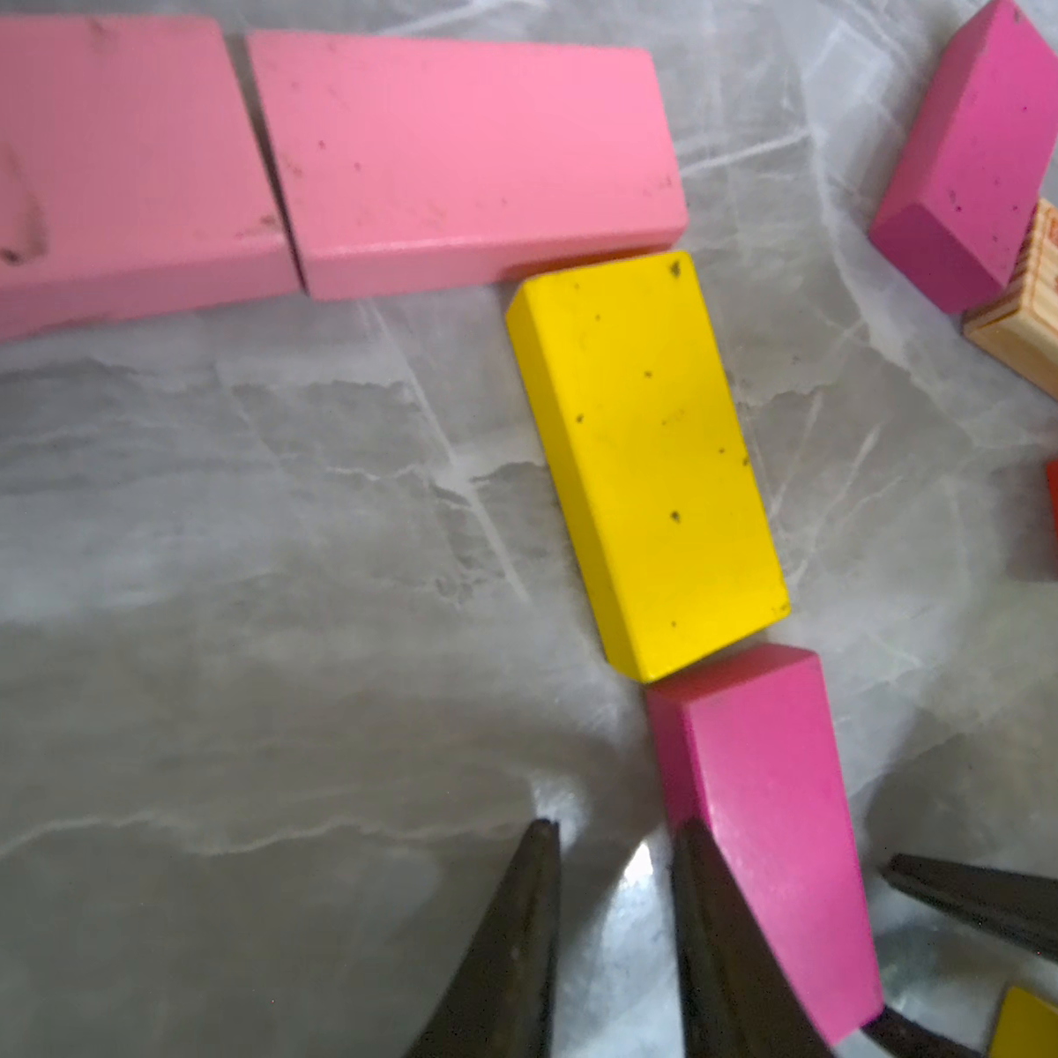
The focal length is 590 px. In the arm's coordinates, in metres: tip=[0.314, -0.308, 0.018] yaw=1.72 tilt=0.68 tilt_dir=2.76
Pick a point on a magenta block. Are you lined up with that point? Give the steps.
Magenta block: at (761, 824)
Spot straight below the gripper: (599, 840)
Gap right in the picture ≈ 0.022 m
Gap up in the picture ≈ 0.005 m
Picture right, in the arm's axes = (cos(yaw), sin(yaw)) = (cos(1.72), sin(1.72)) = (-0.149, 0.989)
Picture up, in the arm's axes = (-sin(yaw), cos(yaw)) = (-0.989, -0.149)
Move = gap right · picture right + gap up · picture up = 0.022 · (-0.149, 0.989) + 0.005 · (-0.989, -0.149) = (-0.008, 0.021) m
Goal = tip + move = (0.314, -0.308) + (-0.008, 0.021) = (0.306, -0.287) m
Length of the move = √((-0.008)² + 0.021²) = 0.022 m
Lined up (within 0.02 m)? 0.022 ≥ 0.02, so no
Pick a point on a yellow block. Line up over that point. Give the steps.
Yellow block: at (648, 459)
Spot straight below the gripper: (599, 840)
Gap right in the picture ≈ 0.002 m
Gap up in the picture ≈ 0.059 m
Picture right, in the arm's axes = (cos(yaw), sin(yaw)) = (cos(1.72), sin(1.72)) = (-0.149, 0.989)
Picture up, in the arm's axes = (-sin(yaw), cos(yaw)) = (-0.989, -0.149)
Move = gap right · picture right + gap up · picture up = 0.002 · (-0.149, 0.989) + 0.059 · (-0.989, -0.149) = (-0.059, -0.007) m
Goal = tip + move = (0.314, -0.308) + (-0.059, -0.007) = (0.255, -0.315) m
Length of the move = √((-0.059)² + (-0.007)²) = 0.059 m
Lined up already (within 0.02 m)? 0.059 ≥ 0.02, so no
